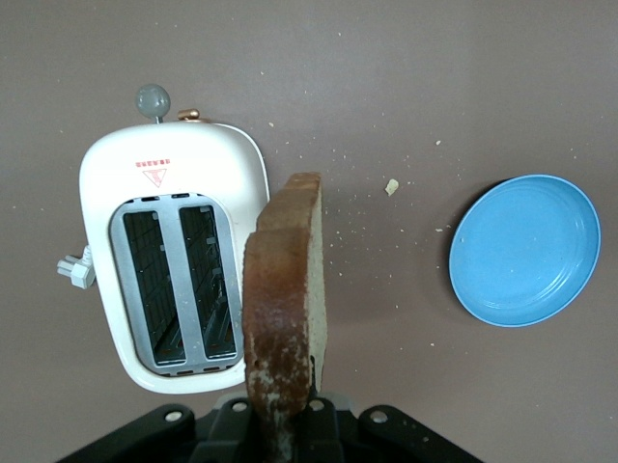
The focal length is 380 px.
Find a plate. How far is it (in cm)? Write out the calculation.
Pixel: (526, 246)
Edge pixels: (466, 308), (582, 192)
Size in pixels = sqrt((582 - 466)**2 + (308 - 192)**2) = 164 px
Actual size ~ 19.8 cm
Depth = focal length * actual size / size in pixels = 380 * 19.8 / 164 = 45.9 cm
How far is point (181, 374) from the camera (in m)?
0.313
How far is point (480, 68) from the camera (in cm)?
42.6
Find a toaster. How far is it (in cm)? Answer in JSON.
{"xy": [175, 192], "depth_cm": 27.2}
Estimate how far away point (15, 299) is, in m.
0.441
